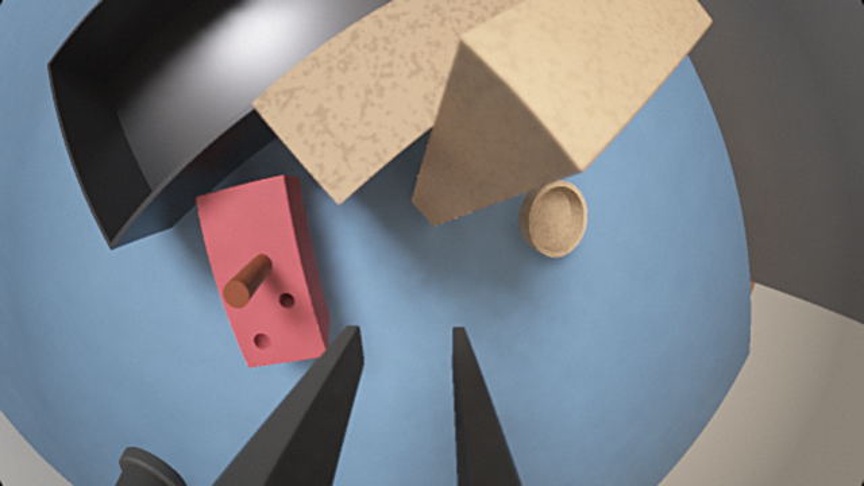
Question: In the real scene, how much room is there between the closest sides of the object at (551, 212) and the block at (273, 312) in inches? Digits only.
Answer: 5.8

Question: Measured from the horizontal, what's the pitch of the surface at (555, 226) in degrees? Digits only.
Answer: 0

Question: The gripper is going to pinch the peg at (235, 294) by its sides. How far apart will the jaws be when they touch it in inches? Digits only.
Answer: 0.4

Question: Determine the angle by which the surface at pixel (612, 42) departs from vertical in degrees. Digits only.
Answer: 75

